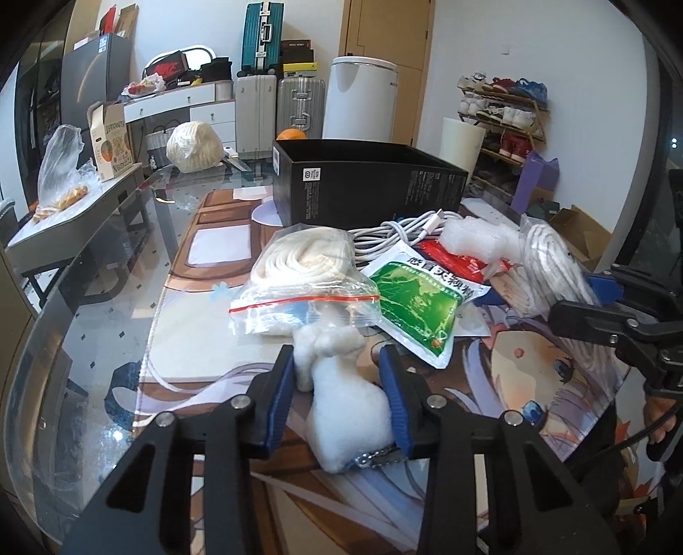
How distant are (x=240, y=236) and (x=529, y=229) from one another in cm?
22.8

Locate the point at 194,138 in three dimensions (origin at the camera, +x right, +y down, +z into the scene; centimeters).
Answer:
(-26.2, -26.1, 36.4)

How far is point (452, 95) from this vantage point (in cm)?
178.1

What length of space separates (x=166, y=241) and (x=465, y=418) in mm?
275

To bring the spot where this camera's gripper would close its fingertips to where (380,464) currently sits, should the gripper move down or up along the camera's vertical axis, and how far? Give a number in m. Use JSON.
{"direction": "down", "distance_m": 0.044}

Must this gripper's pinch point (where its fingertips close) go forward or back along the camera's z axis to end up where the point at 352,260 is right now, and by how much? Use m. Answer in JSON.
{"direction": "forward", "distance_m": 0.033}

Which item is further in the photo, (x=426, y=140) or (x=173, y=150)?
(x=426, y=140)

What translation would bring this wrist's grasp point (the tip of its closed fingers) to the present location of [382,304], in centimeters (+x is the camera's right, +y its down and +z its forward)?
(2.4, -2.3, 1.8)

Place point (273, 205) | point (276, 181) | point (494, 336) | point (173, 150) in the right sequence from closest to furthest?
point (494, 336), point (276, 181), point (273, 205), point (173, 150)

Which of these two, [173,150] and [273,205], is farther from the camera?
[173,150]

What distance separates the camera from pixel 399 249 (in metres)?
0.189

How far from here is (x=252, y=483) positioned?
8.1 cm

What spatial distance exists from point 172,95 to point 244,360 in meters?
2.078

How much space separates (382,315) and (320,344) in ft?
0.161

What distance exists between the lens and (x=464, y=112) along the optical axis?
1412 millimetres

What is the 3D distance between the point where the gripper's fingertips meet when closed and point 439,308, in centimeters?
6.2

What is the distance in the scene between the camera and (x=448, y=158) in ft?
1.356

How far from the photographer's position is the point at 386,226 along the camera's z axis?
0.217 metres

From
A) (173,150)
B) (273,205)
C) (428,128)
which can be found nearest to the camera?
(273,205)

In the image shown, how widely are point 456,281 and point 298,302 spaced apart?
96 millimetres

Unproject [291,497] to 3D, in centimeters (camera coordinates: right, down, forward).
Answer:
(-2.0, 8.7, 7.9)

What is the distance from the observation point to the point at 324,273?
14.4 centimetres

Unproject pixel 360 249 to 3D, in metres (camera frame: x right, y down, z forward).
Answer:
(0.015, -0.027, 0.204)

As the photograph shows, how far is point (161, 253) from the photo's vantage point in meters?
0.202

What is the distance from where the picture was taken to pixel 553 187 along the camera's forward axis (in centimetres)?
114.2

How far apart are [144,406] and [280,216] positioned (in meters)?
0.206

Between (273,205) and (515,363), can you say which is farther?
(273,205)
